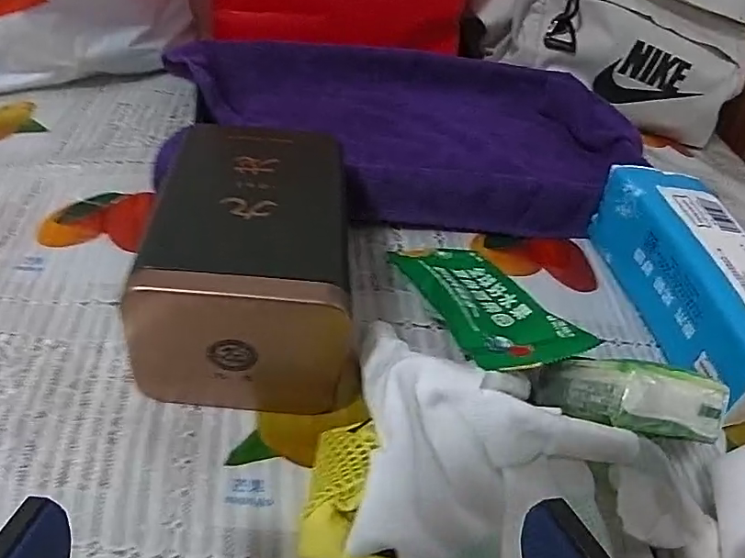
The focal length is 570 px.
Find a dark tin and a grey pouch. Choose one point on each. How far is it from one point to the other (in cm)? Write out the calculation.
Dark tin: at (248, 268), depth ≈ 19.1 cm
Grey pouch: at (611, 39), depth ≈ 41.9 cm
Gap across the image ≈ 41.3 cm
Depth gap = 41.9 − 19.1 = 22.8 cm
Distance = √(gap across the image² + depth gap²) = √(41.3² + 22.8²) = 47.2 cm
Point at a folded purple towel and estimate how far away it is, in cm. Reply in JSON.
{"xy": [418, 139], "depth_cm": 38.3}
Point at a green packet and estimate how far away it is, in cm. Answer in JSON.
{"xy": [491, 314], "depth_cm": 23.1}
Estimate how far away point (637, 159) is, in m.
0.366
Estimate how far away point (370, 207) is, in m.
0.298
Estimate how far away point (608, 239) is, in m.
0.311
